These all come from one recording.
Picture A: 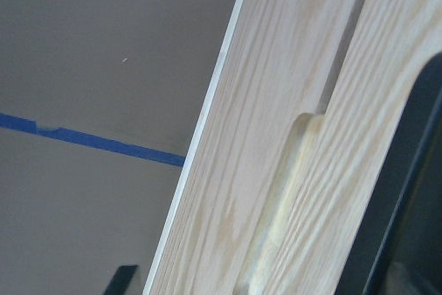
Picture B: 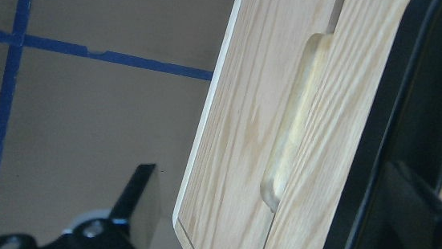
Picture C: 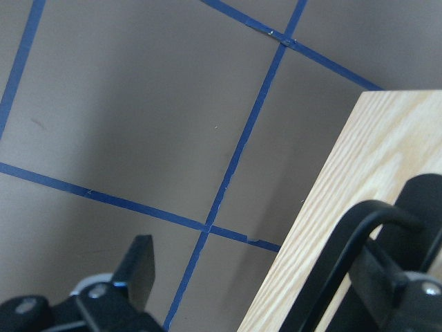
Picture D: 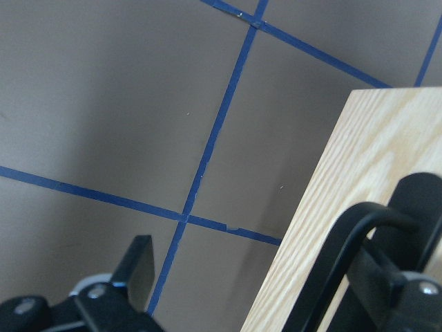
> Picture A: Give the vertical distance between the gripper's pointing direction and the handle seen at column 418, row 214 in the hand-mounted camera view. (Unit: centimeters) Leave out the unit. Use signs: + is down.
-3.1
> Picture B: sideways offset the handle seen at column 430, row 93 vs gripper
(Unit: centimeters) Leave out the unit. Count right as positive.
6.5
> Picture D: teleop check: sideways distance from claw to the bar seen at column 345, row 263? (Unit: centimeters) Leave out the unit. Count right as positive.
3.8
